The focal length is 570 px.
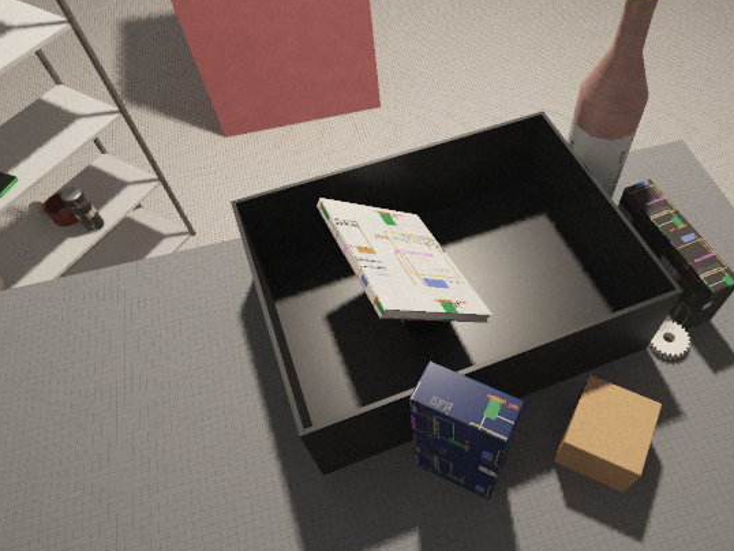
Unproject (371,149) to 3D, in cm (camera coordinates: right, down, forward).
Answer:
(2.2, -48.0, 222.4)

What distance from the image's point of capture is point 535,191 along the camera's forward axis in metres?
0.796

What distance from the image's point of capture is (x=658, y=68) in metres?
2.353

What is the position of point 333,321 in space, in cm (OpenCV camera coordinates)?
(-4.0, 5.7, 70.6)

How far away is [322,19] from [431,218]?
149.7 centimetres

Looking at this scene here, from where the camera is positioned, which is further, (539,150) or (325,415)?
(539,150)

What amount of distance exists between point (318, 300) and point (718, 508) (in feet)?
1.649

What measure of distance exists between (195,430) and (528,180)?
0.546 metres

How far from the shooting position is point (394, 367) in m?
0.659

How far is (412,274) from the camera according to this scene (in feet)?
1.937

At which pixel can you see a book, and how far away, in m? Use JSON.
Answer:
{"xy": [401, 265], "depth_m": 0.598}

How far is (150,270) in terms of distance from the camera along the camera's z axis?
78.6 centimetres

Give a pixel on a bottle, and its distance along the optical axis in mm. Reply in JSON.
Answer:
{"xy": [615, 92], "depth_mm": 596}

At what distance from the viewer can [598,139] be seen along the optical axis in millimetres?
640

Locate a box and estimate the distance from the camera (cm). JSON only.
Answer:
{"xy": [680, 254], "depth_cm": 61.4}

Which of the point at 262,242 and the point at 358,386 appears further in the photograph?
the point at 262,242

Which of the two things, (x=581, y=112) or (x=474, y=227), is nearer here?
(x=581, y=112)

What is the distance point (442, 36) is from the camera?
2610mm

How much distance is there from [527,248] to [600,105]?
20.3 cm

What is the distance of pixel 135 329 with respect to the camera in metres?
0.734
